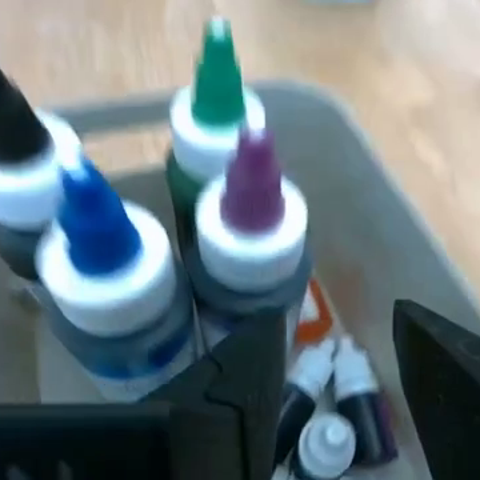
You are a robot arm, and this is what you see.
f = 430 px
**Which horizontal and vertical shift centers the end effector on the bottle @ (11, 151)?**
That's 77 mm to the left and 41 mm up.

**By how much should the gripper move forward to bring its tips level with the white cap @ (328, 438)?**
22 mm.

**from the fingertips, is the tray @ (382, 260) under 30 mm away
(Y/N)**
N

**How should the TCP move vertically in its camera image, up or down, to point straight at the white cap @ (328, 438)?**
Down, in the image.

